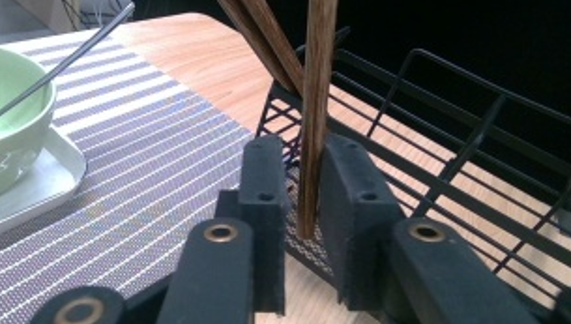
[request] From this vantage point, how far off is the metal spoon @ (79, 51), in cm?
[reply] ~25.5 centimeters
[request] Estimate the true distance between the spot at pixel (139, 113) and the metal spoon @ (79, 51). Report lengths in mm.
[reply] ~111 millimeters
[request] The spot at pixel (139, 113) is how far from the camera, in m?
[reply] ~0.363 meters
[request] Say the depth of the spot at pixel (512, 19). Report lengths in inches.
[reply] ~30.5 inches
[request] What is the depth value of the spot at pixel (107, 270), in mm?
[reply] ~239 millimeters
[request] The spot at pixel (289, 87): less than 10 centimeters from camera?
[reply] no
